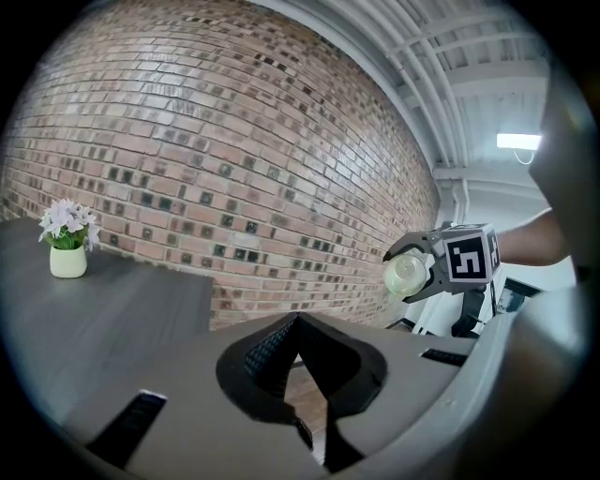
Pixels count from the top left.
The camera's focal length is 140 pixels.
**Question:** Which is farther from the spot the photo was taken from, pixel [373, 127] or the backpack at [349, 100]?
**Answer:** Not found

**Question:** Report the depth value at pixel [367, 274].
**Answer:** 1035 mm

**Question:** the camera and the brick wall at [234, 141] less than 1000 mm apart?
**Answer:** Yes

